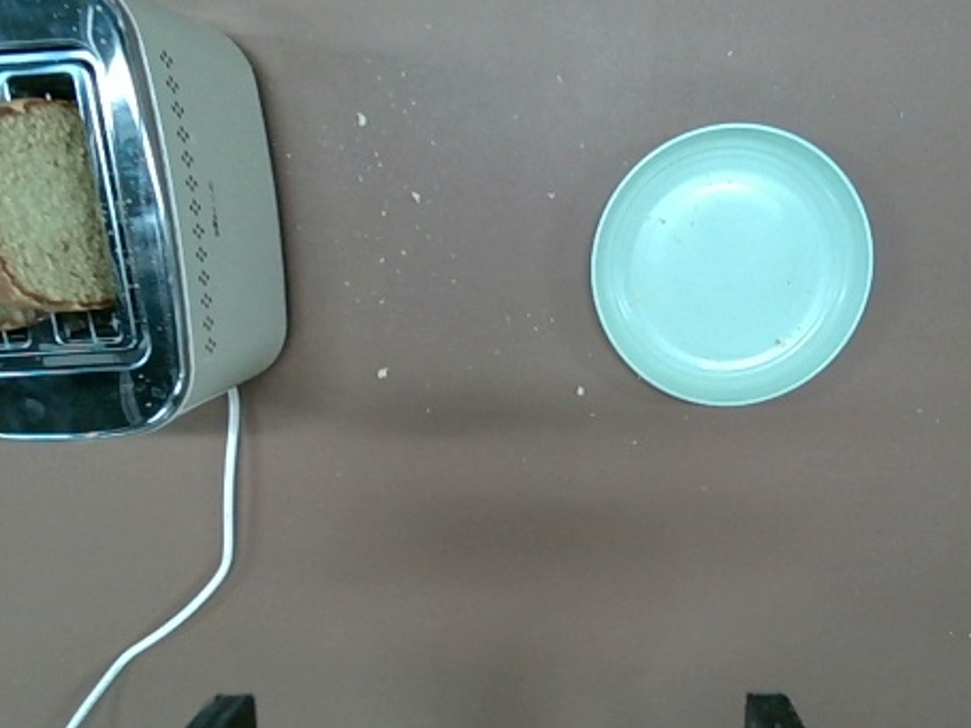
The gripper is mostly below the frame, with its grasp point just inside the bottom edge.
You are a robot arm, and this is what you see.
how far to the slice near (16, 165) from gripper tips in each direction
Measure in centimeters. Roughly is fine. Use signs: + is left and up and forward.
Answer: [25, 15, 25]
